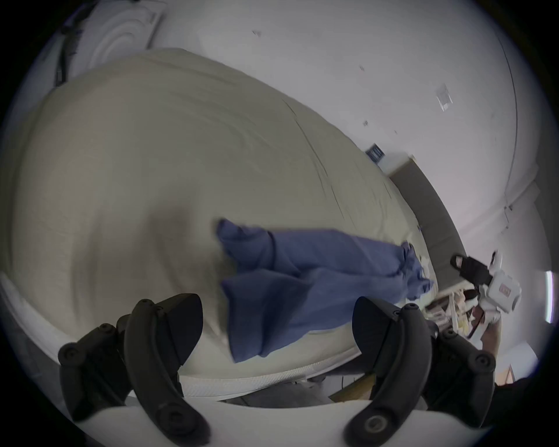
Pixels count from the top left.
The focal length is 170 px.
Pixel (276, 139) sits 34.3 cm from the camera.
Pixel (365, 192) appears at a camera distance of 53.4 cm.
Seen from the camera, pixel (374, 308) lies at a depth of 7.1 cm.
The z-distance from the camera to pixel (218, 88) is 33.6 cm.
Comparing pixel (219, 349) with pixel (341, 89), the nearer to the camera is pixel (219, 349).
The distance separating pixel (276, 139) and pixel (374, 308) is roughly 36.4 cm.
The distance from the camera to pixel (259, 131) is 31.9 cm.
